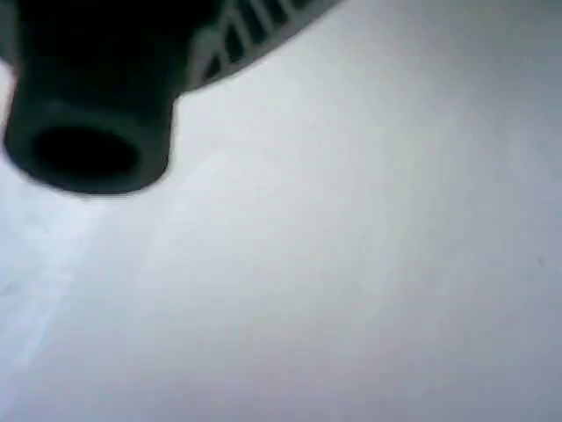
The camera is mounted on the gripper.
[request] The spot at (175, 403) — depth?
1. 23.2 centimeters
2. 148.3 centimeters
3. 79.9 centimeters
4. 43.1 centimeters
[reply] 1
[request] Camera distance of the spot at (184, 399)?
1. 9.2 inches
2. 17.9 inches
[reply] 1
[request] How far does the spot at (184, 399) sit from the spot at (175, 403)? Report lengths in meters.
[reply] 0.006 meters
